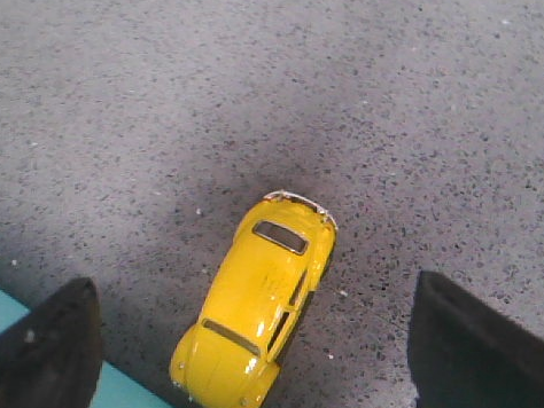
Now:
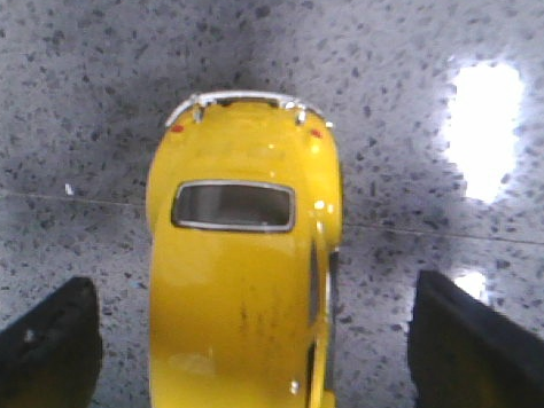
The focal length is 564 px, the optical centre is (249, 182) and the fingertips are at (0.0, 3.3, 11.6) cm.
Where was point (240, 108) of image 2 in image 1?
[300, 204]
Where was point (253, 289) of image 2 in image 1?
[275, 269]
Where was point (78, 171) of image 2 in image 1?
[207, 204]
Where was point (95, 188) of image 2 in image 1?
[211, 216]
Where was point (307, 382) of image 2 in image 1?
[276, 330]
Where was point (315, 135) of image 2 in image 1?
[327, 229]
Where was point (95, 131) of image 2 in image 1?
[226, 190]
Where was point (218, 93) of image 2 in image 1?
[293, 194]
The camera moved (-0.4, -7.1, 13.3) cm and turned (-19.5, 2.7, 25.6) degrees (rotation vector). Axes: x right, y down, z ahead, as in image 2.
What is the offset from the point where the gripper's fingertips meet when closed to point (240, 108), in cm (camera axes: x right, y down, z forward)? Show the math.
Same point in image 1: (300, 204)
Lens distortion: small
Corrected for the turn = (300, 204) rotated by (19.5, -2.7, -25.6) degrees = (237, -6)
Parallax in y = -6 - 108 = -114 px
Pixels from centre = -6 - 182 = -188 px
Depth = (focal length × move down - pixels from centre × move ahead) / parallax = (564 × (-7.1) - (-188) × 13.3) / (-114) = (-4004.4 - (-2500.4)) / (-114) = -1504 / (-114) = 13.2 cm
Right of the camera = (x - centre x) × depth / focal length = (240 - 249) × 13.2 / 564 = -0.2 cm
Down from the camera = (y - centre y) × depth / focal length = (108 - 182) × 13.2 / 564 = -1.7 cm
Offset = (right, down, depth) - fingertips = (-0.2, -1.7, 13.2) - (0.0, 3.3, 11.6) = (-0.2, -5.0, 1.6) cm
If I closed now, would that point be between the fingertips? no
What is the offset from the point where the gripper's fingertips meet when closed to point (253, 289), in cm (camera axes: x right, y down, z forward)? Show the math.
Same point in image 1: (275, 269)
Lens distortion: small
Corrected for the turn = (275, 269) rotated by (19.5, -2.7, -25.6) degrees = (242, 67)
Parallax in y = 67 - 289 = -222 px
Pixels from centre = 67 - 182 = -115 px
Depth = (focal length × move down - pixels from centre × move ahead) / parallax = (564 × (-7.1) - (-115) × 13.3) / (-222) = (-4004.4 - (-1529.5)) / (-222) = -2474.9 / (-222) = 11.1 cm
Right of the camera = (x - centre x) × depth / focal length = (253 - 249) × 11.1 / 564 = 0.1 cm
Down from the camera = (y - centre y) × depth / focal length = (289 - 182) × 11.1 / 564 = 2.1 cm
Offset = (right, down, depth) - fingertips = (0.1, 2.1, 11.1) - (0.0, 3.3, 11.6) = (0.1, -1.2, -0.5) cm
If I closed now, would that point be between the fingertips? maybe
